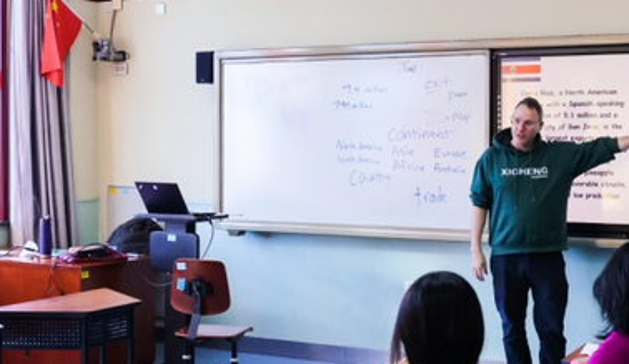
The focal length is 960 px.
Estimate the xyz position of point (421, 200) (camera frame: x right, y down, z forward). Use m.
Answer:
(0.65, 0.11, 5.77)

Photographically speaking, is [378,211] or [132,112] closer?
[378,211]

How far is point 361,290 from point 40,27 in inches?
111

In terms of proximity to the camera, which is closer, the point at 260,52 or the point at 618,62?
the point at 618,62

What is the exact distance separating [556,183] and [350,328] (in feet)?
6.51

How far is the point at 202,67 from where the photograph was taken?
656cm

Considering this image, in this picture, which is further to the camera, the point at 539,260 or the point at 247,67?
the point at 247,67

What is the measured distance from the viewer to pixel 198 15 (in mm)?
6692

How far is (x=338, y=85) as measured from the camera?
238 inches

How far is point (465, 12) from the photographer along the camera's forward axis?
18.7 feet

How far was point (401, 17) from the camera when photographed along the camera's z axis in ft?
19.4

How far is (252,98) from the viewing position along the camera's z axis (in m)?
6.37

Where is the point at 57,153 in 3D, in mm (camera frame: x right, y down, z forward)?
(-1765, -194, 6689)

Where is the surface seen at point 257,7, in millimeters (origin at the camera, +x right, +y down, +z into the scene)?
(-381, -1165, 6448)

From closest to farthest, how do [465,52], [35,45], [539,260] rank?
[539,260], [465,52], [35,45]

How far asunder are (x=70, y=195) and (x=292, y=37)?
1.95 m

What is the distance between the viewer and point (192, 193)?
6764 millimetres

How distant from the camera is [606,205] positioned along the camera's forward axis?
5245 millimetres

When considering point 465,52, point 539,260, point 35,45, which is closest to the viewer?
point 539,260

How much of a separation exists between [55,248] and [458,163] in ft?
9.34

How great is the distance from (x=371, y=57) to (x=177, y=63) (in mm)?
1585

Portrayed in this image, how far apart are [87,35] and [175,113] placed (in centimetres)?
88

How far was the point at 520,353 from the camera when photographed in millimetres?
4718
